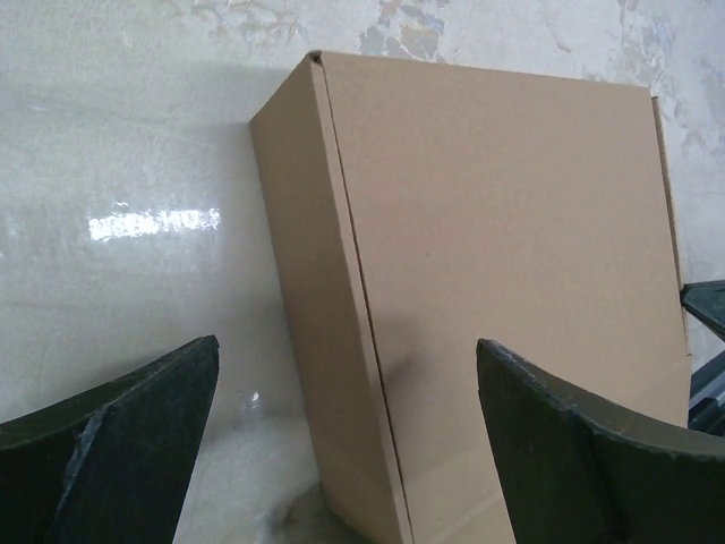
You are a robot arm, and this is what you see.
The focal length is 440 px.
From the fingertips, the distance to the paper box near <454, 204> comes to 0.075 meters.
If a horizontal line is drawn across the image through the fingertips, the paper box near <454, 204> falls above it.
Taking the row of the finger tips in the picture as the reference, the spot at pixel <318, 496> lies below it.
